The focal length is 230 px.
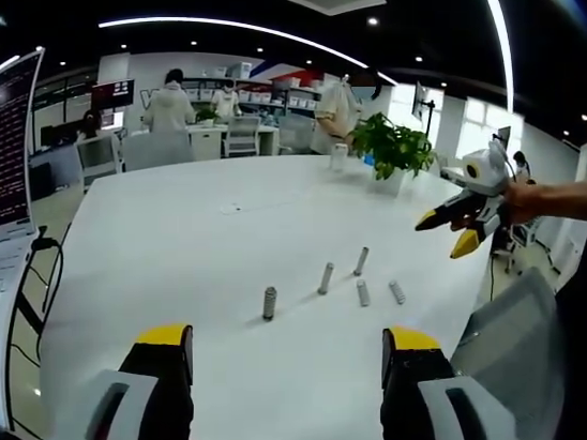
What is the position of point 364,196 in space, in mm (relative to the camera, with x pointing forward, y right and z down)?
(842, 275, -92)

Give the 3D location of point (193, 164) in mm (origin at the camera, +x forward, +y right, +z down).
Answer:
(989, -479, -270)

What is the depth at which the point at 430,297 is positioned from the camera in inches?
14.33

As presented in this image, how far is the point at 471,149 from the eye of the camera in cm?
396.9

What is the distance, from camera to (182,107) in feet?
6.663

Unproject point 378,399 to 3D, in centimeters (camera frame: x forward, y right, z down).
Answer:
(19.2, 10.3, 21.3)

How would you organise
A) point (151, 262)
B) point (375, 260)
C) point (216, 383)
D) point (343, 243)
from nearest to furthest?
point (216, 383)
point (151, 262)
point (375, 260)
point (343, 243)

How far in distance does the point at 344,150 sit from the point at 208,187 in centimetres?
68.6

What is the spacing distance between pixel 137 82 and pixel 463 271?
20.591 feet

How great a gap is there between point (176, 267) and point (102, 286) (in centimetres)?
15.1

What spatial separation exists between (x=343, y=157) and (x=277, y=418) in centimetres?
109.0

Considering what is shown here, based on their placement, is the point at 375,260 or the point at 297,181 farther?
the point at 297,181

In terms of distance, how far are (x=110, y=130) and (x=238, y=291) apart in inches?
127.84

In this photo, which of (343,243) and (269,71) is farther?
(269,71)

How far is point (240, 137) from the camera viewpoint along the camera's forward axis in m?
2.941

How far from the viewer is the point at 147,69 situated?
367.0 cm

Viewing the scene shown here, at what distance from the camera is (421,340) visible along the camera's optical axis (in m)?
0.080

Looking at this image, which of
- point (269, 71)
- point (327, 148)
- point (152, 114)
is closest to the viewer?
point (327, 148)

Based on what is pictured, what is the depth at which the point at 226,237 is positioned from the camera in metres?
0.475

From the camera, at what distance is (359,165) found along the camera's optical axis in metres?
1.395

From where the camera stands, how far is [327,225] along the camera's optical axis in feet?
1.901

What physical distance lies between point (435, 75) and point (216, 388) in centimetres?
608.1

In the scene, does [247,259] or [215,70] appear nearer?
[247,259]
